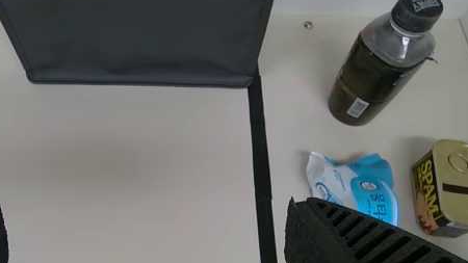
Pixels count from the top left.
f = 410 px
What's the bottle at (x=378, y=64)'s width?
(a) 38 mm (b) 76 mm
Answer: b
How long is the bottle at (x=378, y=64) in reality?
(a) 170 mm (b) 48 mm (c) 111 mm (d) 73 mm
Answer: a
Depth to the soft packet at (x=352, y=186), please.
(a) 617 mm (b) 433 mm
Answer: b
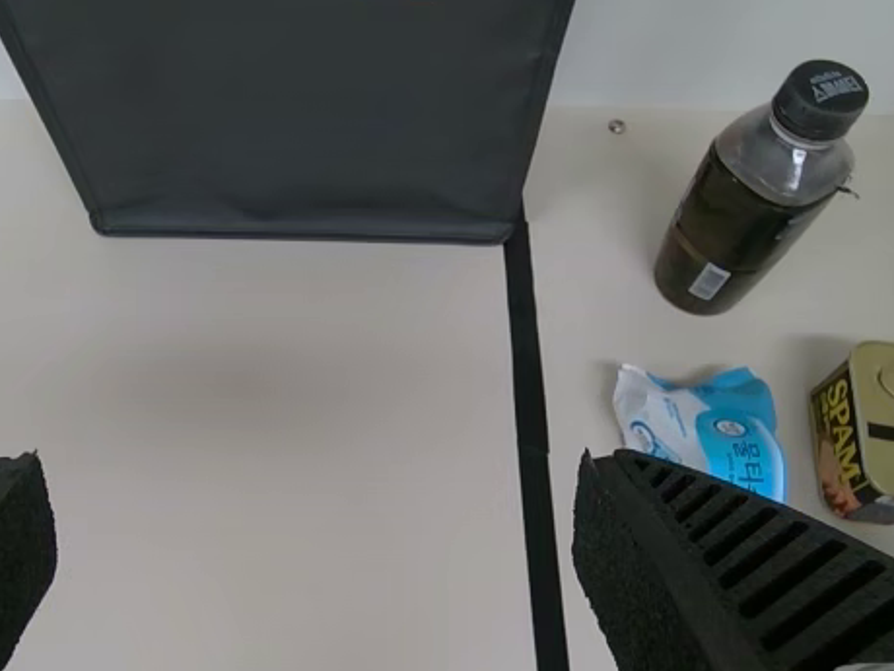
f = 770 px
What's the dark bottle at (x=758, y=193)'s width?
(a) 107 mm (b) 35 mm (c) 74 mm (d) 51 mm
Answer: c
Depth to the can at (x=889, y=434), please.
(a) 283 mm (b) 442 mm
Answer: b
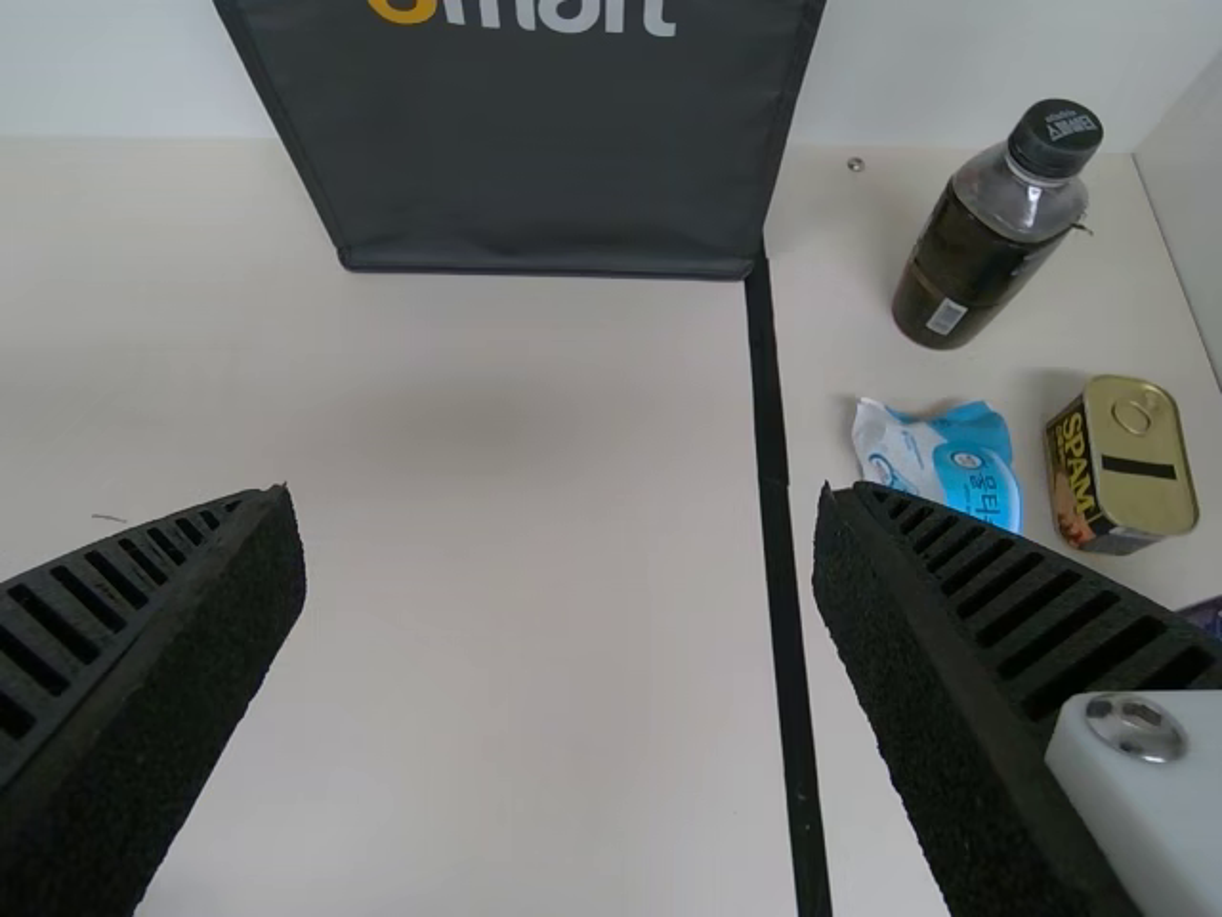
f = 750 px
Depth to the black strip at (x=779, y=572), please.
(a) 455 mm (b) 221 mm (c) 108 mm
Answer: a
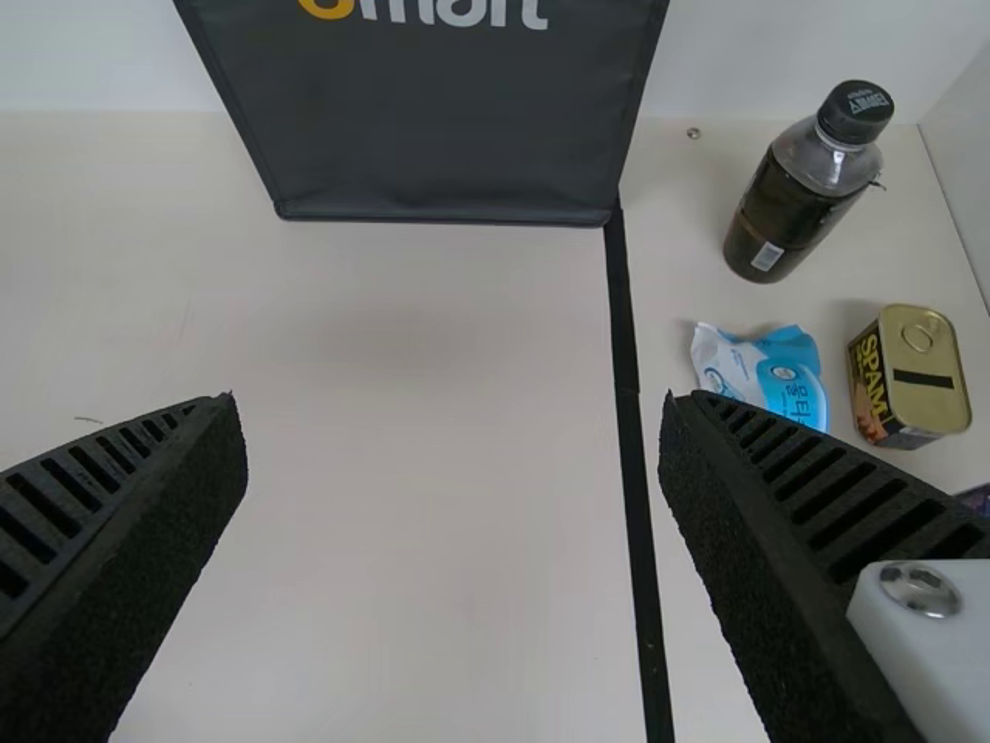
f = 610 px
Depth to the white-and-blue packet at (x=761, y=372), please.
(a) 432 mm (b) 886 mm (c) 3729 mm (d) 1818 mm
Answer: a
